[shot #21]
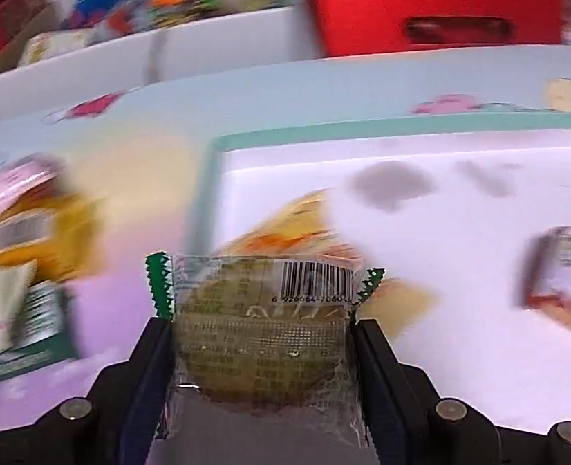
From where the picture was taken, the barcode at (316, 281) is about 12.5 centimetres away.
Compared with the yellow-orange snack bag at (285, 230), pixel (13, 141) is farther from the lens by 15.3 centimetres.
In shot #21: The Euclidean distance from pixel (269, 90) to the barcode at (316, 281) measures 27.7 centimetres.
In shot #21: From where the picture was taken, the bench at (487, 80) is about 33.8 centimetres away.
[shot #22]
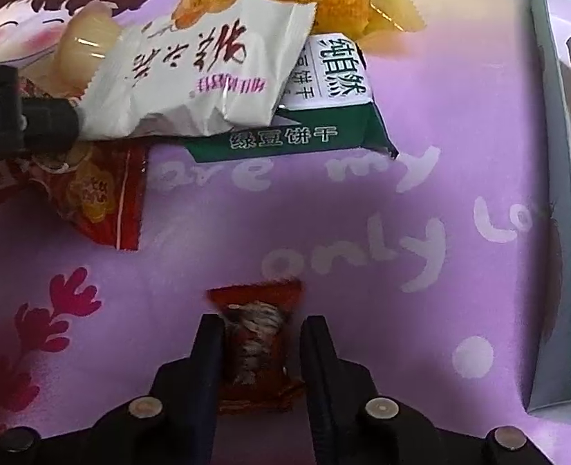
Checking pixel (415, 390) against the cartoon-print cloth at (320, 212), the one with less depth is pixel (415, 390).
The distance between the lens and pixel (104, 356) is 12.7 centimetres.
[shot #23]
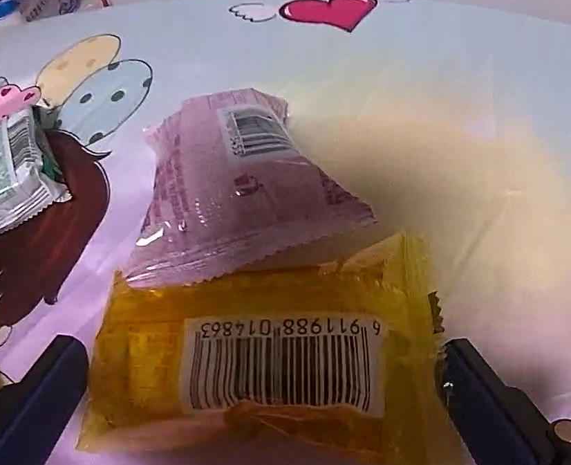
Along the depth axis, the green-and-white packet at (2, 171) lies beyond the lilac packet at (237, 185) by 5.6 centimetres.
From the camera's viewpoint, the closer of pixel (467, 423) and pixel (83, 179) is pixel (467, 423).
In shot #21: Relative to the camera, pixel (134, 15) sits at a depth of 54.0 centimetres.
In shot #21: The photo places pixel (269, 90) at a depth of 36.3 centimetres.
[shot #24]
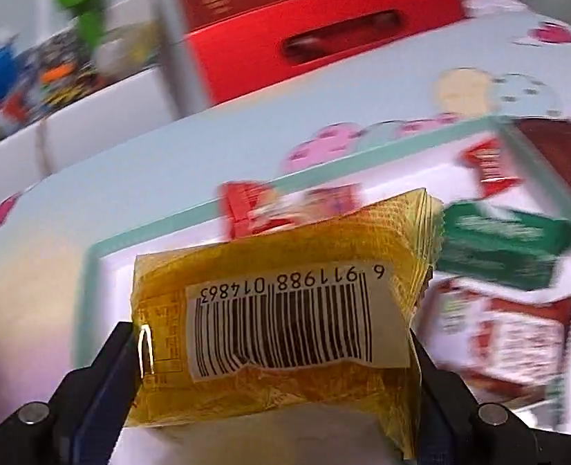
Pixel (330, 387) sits 9.6 centimetres from the camera.
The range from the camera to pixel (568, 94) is 27.6 centimetres.
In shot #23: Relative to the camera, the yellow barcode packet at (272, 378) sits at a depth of 9.1 centimetres.
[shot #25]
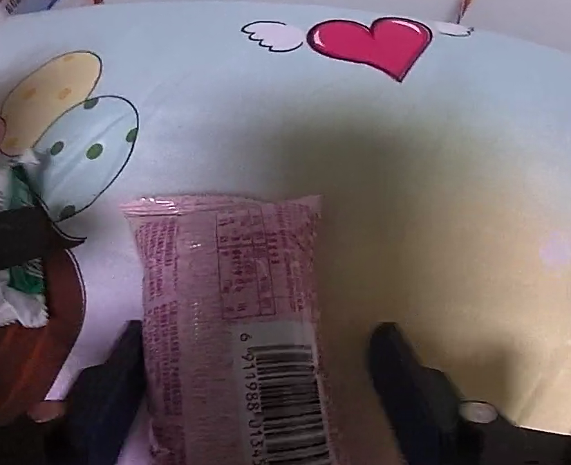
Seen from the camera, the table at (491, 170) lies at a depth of 14.3 centimetres.
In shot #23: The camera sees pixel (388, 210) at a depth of 15.6 centimetres.
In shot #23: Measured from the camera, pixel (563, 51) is 19.4 centimetres away.
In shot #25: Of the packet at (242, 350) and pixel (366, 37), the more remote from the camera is pixel (366, 37).
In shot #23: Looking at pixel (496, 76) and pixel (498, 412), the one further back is pixel (496, 76).
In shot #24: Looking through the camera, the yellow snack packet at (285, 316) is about 9.7 centimetres away.
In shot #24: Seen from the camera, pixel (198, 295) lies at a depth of 10.6 centimetres.
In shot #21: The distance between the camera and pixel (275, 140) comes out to 27.8 centimetres.
